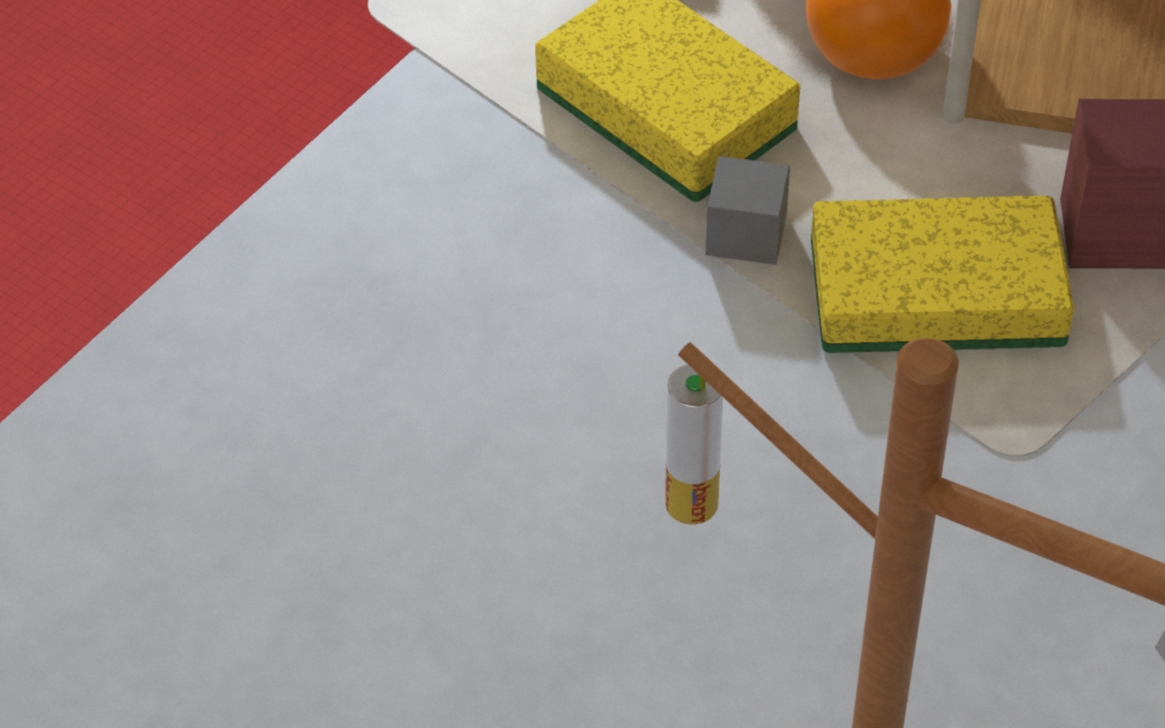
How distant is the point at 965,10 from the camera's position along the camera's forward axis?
1238 mm

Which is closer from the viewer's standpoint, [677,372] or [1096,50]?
[677,372]

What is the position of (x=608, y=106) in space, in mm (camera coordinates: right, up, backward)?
(12, 124, -1272)

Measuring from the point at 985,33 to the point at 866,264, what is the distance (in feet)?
0.599

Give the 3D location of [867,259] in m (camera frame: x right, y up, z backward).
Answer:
(0.130, 0.047, -1.205)

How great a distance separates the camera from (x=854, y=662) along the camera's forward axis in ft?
3.607

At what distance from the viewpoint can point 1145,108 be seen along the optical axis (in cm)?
120.4

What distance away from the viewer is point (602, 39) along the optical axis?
1.292 meters

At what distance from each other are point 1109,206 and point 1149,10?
17.3cm

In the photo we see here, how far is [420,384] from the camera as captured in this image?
3.928 ft

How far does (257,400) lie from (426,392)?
7.6 centimetres

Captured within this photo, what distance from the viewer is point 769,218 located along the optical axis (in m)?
1.214

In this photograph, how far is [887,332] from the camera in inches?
46.94

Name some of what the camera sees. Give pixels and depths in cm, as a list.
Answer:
- sponge (940, 273): 119.9 cm

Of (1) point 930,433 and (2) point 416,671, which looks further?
(2) point 416,671

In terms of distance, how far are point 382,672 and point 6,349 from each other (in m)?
1.342

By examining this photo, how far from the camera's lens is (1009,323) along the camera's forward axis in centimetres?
118.9

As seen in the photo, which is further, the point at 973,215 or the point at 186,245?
the point at 186,245
